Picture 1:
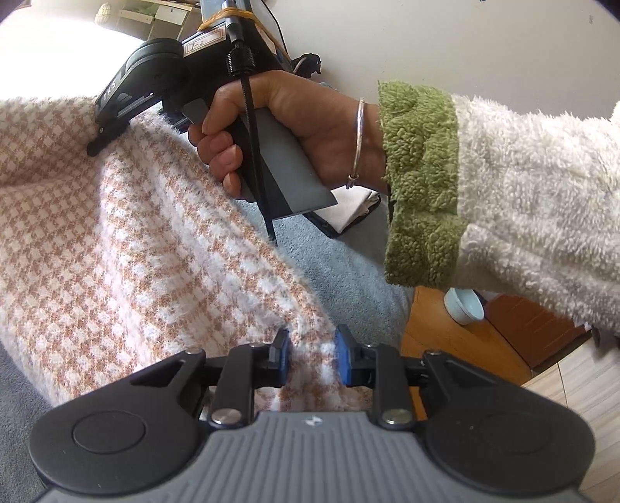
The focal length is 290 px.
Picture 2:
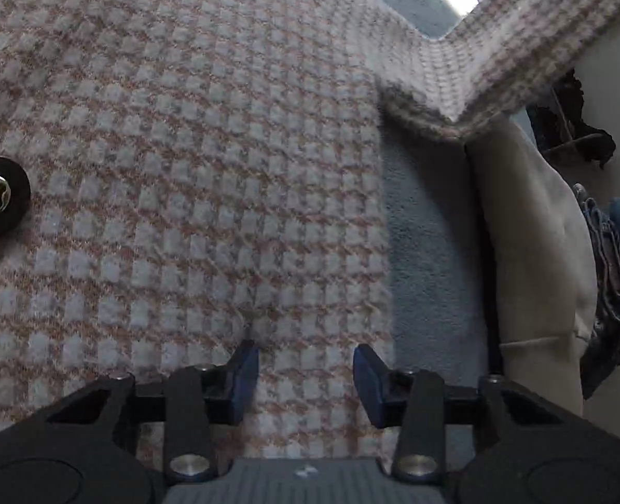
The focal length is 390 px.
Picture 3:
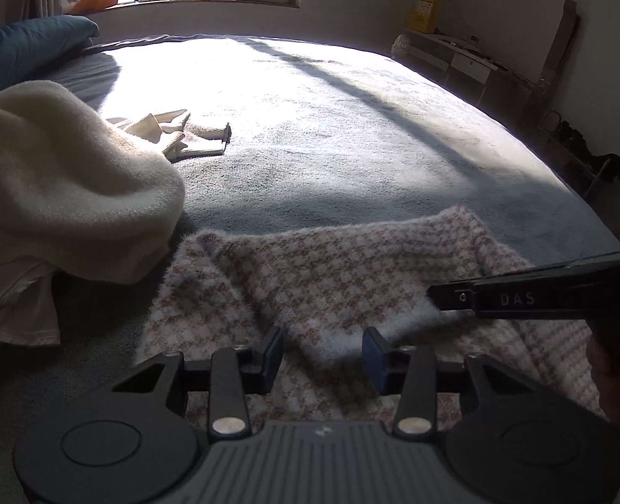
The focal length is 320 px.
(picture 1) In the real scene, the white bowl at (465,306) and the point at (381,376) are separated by 213.3 centimetres, point to point.
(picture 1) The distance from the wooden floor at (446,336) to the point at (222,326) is 188.6 centimetres.
